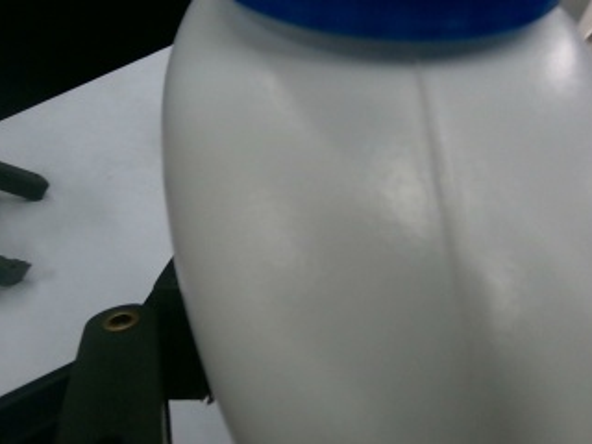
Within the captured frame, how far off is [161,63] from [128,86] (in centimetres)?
5.2

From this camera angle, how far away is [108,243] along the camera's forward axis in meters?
0.316

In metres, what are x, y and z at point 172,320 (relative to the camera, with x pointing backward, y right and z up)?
(-0.081, -0.025, -0.020)

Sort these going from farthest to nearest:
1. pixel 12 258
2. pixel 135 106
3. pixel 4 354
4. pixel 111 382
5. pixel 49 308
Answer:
pixel 135 106
pixel 12 258
pixel 49 308
pixel 4 354
pixel 111 382

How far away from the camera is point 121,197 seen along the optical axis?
0.346m

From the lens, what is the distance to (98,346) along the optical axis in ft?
0.228

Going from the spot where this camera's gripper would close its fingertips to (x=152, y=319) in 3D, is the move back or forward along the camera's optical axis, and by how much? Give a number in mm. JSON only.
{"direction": "back", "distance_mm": 35}

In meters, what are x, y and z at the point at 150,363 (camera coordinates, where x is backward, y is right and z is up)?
(-0.066, -0.024, -0.023)

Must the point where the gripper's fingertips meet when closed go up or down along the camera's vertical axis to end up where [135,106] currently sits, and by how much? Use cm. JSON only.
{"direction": "up", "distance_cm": 12.8}

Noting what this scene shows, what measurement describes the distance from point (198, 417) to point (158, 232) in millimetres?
147

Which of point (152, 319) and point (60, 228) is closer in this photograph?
point (152, 319)

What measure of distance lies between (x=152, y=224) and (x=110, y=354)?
27.3 cm

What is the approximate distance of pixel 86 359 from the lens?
6.7 centimetres

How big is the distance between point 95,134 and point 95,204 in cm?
9.5

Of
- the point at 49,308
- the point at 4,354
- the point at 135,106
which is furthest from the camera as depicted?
the point at 135,106

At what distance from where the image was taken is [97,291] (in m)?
0.290

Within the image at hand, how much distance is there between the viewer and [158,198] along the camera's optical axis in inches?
13.52

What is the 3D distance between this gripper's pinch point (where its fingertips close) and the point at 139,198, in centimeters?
27.4

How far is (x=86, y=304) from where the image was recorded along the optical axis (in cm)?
28.4

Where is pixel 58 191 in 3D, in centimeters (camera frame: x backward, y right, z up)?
(-35.1, -20.8, 2.7)

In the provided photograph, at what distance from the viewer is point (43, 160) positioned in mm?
375

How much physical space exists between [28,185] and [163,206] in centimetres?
11.0

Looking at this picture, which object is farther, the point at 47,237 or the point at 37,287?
the point at 47,237

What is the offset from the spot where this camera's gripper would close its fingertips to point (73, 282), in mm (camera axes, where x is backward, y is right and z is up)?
(-183, -173, -38)

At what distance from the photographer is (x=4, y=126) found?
40.5cm

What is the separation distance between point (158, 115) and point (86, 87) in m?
0.105
